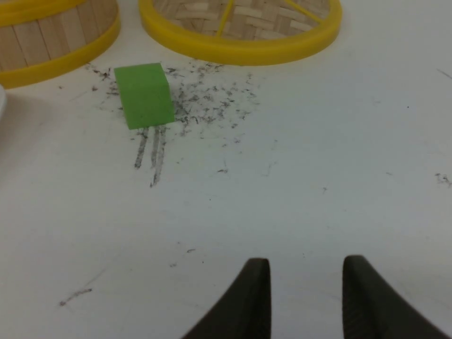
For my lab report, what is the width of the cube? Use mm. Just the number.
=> 36
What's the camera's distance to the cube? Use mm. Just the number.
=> 316
